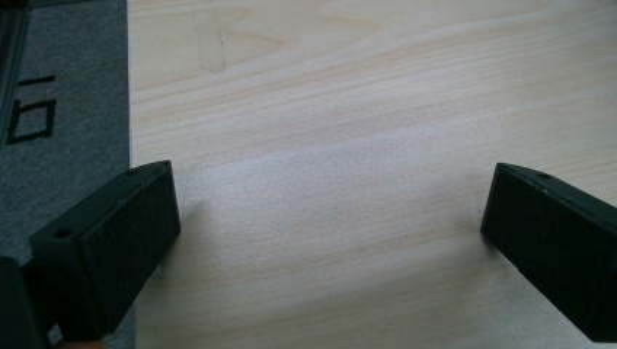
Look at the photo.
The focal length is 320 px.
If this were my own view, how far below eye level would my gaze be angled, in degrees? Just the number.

67

